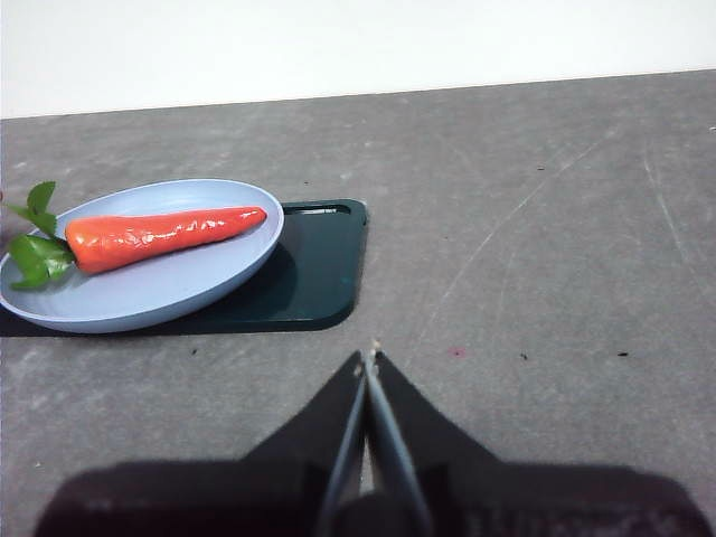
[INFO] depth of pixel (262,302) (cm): 34.4
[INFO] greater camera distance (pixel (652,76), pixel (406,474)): pixel (652,76)
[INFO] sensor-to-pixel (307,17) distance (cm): 70.1
